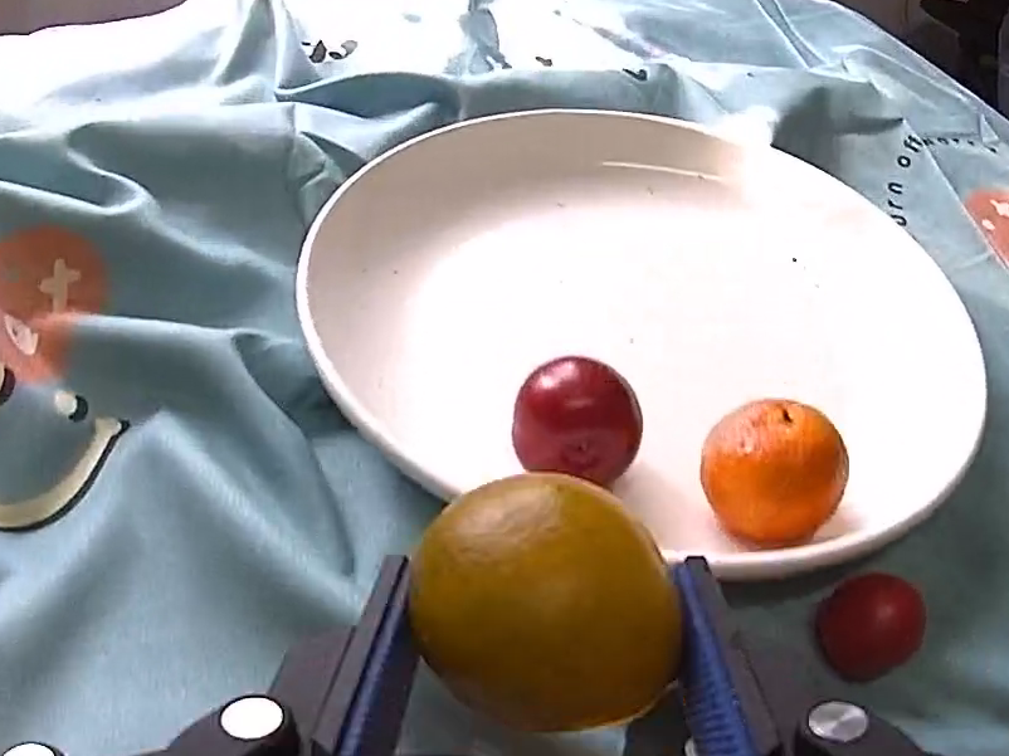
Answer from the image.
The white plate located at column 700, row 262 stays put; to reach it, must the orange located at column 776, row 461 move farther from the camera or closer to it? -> Farther
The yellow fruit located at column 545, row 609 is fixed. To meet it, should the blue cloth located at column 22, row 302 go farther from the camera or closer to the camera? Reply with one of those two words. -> Closer
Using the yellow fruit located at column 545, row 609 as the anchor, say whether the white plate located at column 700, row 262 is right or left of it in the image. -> Right
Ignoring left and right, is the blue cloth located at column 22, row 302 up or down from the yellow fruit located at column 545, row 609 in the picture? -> Up
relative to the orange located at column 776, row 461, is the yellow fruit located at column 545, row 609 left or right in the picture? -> Left
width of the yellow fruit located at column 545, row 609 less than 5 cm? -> Yep
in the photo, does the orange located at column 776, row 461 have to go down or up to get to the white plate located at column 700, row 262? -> Up
